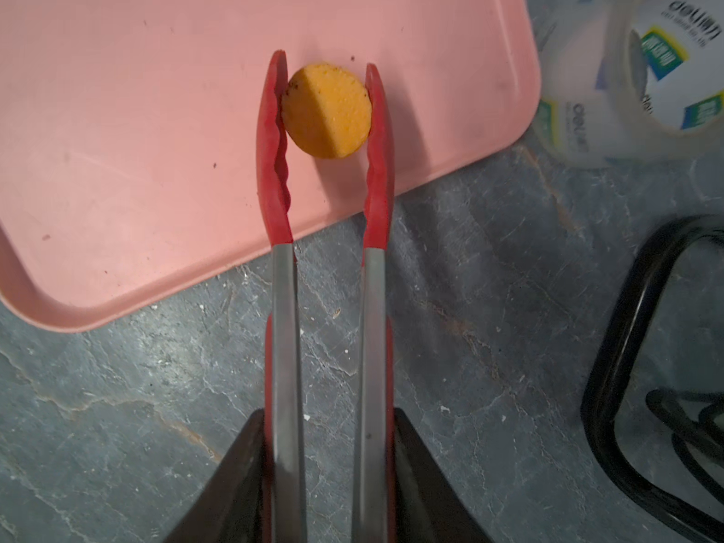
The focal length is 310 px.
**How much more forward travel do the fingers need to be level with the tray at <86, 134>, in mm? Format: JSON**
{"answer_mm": 103}

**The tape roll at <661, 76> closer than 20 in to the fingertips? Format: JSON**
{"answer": true}

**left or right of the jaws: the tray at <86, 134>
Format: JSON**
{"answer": "left"}

